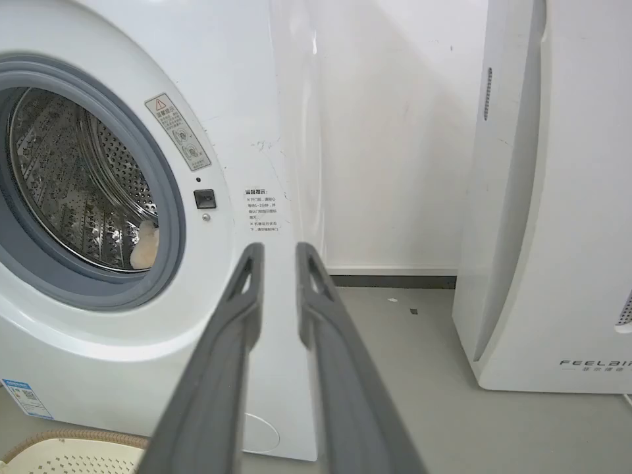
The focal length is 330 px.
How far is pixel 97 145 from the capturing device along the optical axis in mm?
599

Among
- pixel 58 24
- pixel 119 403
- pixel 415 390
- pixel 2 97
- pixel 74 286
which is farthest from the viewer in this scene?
pixel 415 390

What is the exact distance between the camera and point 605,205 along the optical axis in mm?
454

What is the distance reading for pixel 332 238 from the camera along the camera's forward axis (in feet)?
3.02

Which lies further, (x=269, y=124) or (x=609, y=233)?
(x=609, y=233)

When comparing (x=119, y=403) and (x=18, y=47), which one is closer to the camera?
(x=18, y=47)

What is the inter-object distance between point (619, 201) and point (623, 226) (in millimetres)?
41

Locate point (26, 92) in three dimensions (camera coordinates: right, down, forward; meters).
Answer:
(-0.387, -0.195, 0.378)

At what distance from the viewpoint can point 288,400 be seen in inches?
18.26

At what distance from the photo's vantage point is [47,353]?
18.77 inches

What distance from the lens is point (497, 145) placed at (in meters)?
0.53

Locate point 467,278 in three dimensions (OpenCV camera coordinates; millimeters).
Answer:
(303, 82, 695)

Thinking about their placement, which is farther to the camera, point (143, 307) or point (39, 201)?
point (39, 201)

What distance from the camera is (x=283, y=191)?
31.5cm

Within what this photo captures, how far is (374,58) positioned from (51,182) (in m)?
0.68

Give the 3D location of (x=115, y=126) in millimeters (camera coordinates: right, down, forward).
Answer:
(-207, -115, 308)

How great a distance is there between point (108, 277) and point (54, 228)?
139 millimetres

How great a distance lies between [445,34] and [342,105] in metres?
0.24

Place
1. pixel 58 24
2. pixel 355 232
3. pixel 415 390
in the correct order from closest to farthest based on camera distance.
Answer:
1. pixel 58 24
2. pixel 415 390
3. pixel 355 232

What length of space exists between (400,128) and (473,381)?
565 millimetres

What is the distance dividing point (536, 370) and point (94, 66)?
0.81 meters

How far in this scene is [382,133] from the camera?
30.54 inches

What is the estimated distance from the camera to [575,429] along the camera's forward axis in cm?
60.1
